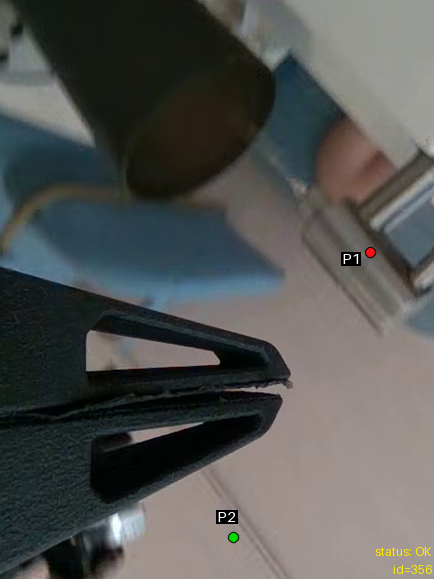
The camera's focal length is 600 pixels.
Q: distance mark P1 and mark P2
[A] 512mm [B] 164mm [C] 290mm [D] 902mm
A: D
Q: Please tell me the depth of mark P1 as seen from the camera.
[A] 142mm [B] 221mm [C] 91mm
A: B
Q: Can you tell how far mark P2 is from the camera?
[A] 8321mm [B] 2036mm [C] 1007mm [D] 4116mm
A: C
